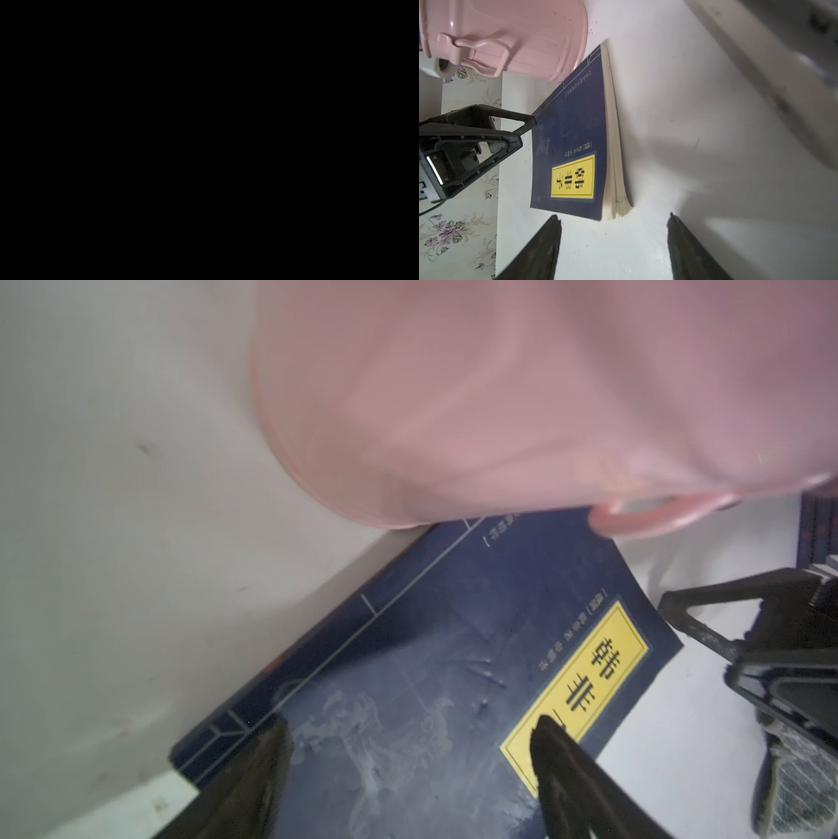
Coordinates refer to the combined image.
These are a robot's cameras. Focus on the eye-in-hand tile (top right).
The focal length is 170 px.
- in-plane offset from the gripper's centerline to the pink pen cup at column 503, row 28: left 8.7 cm, then up 9.5 cm
- the pink pen cup at column 503, row 28 depth along approach from the jaw tips: 9.3 cm
